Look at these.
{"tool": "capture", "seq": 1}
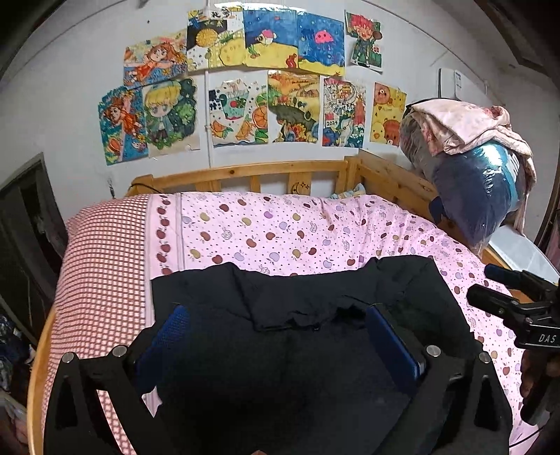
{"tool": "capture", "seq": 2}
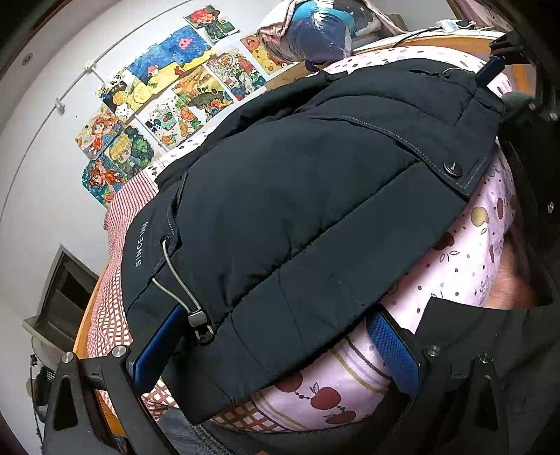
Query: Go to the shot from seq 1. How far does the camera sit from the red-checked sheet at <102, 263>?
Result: 11.0 inches
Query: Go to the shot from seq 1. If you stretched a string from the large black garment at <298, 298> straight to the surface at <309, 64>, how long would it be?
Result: 40.5 inches
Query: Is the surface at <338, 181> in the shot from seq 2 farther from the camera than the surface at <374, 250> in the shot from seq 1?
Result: no
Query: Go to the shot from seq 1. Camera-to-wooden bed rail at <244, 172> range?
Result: 37.2 inches
